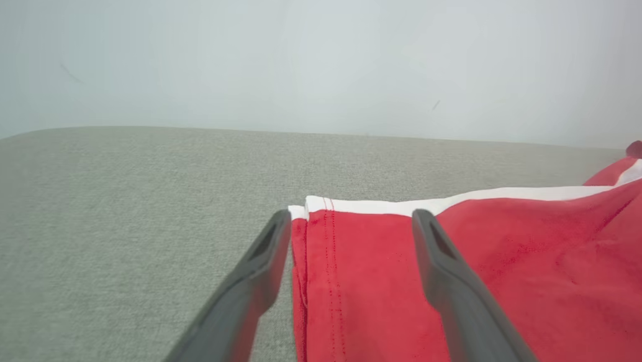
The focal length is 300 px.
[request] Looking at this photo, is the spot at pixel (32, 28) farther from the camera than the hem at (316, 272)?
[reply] Yes.
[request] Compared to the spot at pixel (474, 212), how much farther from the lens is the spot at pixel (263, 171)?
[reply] ~8 cm.
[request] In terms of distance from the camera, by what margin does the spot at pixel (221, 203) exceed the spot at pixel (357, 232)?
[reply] ~4 cm.
